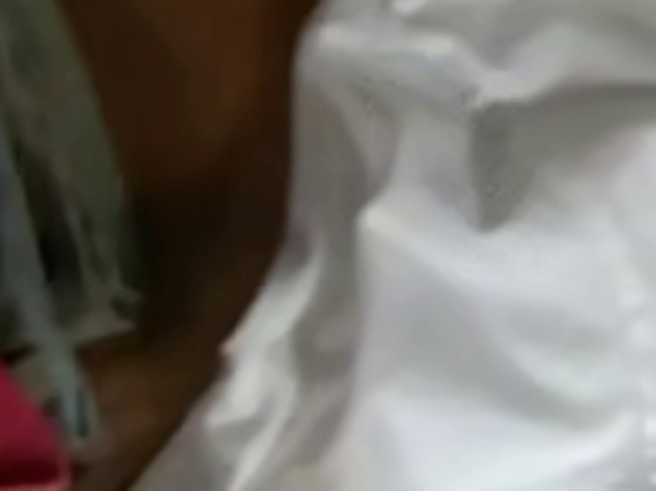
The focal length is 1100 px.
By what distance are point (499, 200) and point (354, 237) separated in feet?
0.12

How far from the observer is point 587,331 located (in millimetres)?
275

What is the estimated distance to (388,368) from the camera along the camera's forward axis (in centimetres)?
27.9

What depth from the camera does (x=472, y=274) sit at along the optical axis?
275 mm

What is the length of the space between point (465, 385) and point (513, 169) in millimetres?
56

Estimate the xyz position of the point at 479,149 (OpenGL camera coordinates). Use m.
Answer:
(0.038, 0.024, -0.270)

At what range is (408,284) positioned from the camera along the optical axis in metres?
0.28

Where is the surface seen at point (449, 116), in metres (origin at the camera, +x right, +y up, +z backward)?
(0.031, 0.032, -0.270)

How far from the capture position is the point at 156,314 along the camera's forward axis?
280 mm

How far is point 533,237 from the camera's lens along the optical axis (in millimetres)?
273

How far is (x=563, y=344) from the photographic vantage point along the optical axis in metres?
0.28

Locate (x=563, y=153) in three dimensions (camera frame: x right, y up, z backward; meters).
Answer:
(0.059, 0.023, -0.269)

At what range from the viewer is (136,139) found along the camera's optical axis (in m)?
0.28

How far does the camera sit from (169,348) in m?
0.28

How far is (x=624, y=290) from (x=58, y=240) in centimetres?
13.5
